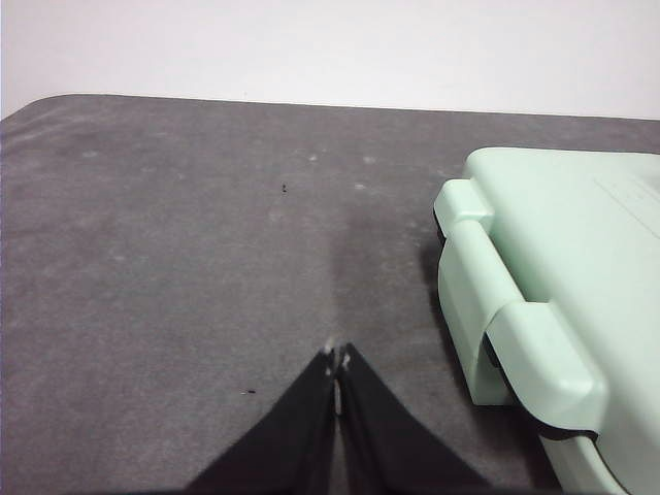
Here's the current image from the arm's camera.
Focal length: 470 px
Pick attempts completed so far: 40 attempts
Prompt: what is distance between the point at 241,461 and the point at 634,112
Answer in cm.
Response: Roughly 84 cm.

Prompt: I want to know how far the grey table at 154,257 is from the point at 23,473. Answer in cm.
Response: Roughly 17 cm.

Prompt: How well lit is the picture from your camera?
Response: It is evenly lit and bright enough to see the surface clearly, with only soft shadows.

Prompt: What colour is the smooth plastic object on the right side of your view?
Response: Pale mint green

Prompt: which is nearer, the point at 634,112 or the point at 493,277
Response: The point at 493,277.

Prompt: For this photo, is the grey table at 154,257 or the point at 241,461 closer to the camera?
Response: The point at 241,461.

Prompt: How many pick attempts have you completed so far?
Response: 40 attempts

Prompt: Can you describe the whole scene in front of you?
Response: A dark grey, slightly marked surface fills most of the view, with a pale wall behind it. A smooth, pale green plastic object with rounded edges sits on the right, and dark gripper fingers reach in from the bottom. The rest of the surface is mostly bare apart from a couple of tiny dark specks.

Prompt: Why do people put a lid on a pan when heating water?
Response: A lid traps heat and steam, so the water boils faster.

